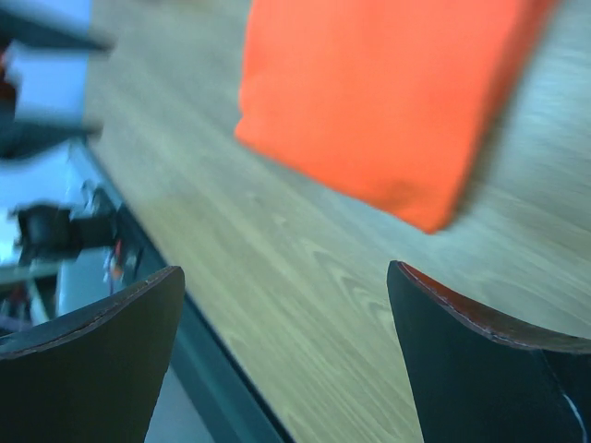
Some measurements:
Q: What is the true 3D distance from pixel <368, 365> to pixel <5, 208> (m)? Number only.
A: 0.850
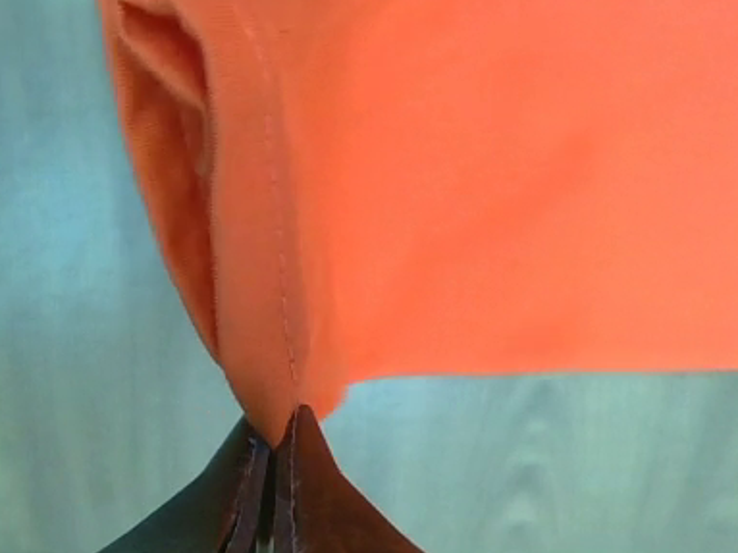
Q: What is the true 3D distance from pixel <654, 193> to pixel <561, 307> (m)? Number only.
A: 0.039
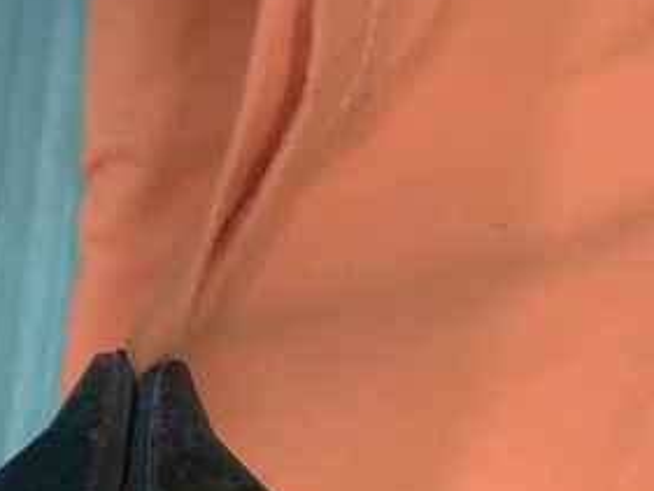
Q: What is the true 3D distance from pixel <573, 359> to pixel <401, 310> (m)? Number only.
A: 0.040
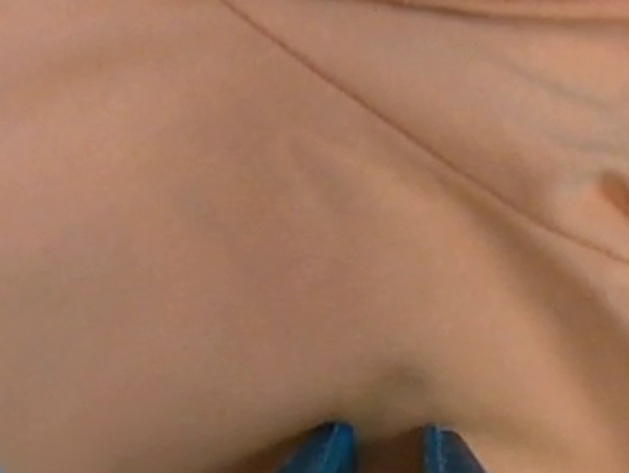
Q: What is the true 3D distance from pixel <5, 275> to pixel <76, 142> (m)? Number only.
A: 0.023
